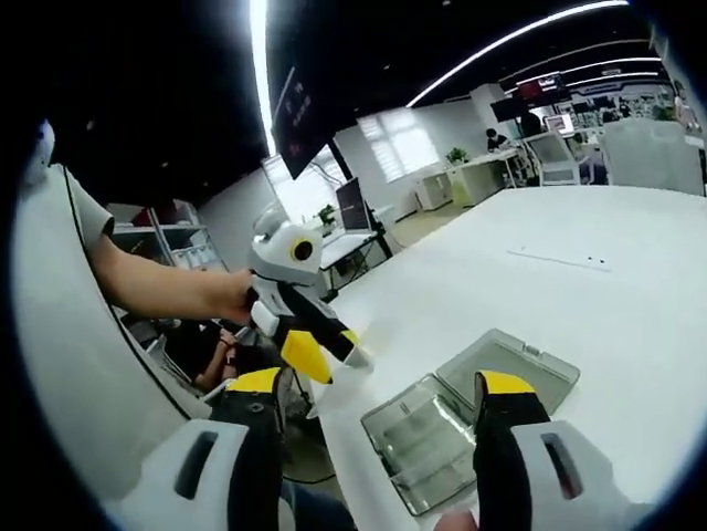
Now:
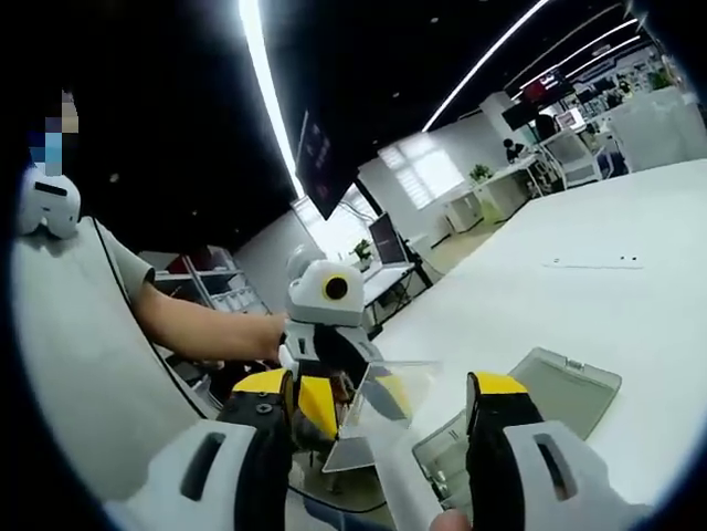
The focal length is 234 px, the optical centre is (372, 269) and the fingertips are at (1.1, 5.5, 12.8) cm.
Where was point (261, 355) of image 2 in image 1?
[217, 314]
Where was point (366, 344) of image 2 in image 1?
[324, 307]
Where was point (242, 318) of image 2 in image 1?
[201, 275]
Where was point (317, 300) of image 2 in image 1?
[285, 259]
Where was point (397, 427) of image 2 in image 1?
[345, 394]
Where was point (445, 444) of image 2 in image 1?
[396, 417]
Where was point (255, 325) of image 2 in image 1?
[214, 284]
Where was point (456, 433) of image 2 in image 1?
[407, 406]
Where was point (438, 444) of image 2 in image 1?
[387, 416]
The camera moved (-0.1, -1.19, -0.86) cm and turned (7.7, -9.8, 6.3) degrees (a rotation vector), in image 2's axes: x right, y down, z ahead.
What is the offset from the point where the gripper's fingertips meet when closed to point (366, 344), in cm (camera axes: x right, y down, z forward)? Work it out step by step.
Match in image 1: (324, 307)
Lens distortion: small
Without the rotation = (324, 307) rotated by (-7.7, 9.8, -6.3) degrees = (370, 342)
Disparity in x = 370 - 366 = 4 px, too small to triangulate
Estimated depth ≈ 22.2 cm
Right of the camera ≈ -0.6 cm
Down from the camera ≈ 7.4 cm
From the fingertips = (right, down, depth) - fingertips = (-0.6, 7.4, 22.2) - (1.1, 5.5, 12.8) = (-1.7, 1.9, 9.4) cm
Between the fingers? no
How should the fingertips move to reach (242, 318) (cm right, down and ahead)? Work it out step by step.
Match in image 1: (201, 275)
Lens distortion: too large to triangulate
Estimated depth ≈ 29.9 cm
Right of the camera ≈ -19.0 cm
Down from the camera ≈ 7.2 cm
From the fingertips = (right, down, depth) - fingertips = (-19.0, 7.2, 29.9) - (1.1, 5.5, 12.8) = (-20.1, 1.7, 17.1) cm
Between the fingers? no
